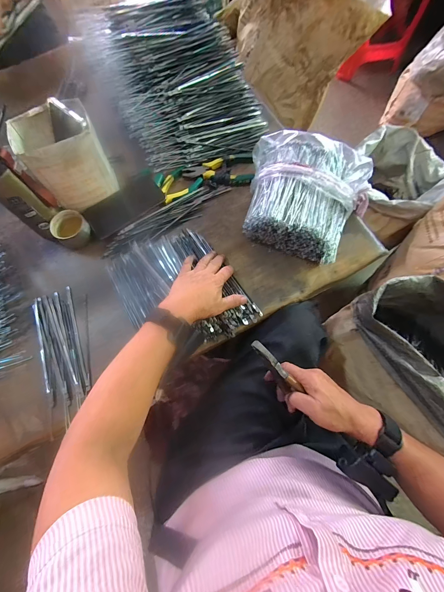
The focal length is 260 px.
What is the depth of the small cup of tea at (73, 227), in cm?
50.8
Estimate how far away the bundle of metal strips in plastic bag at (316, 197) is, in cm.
48.3
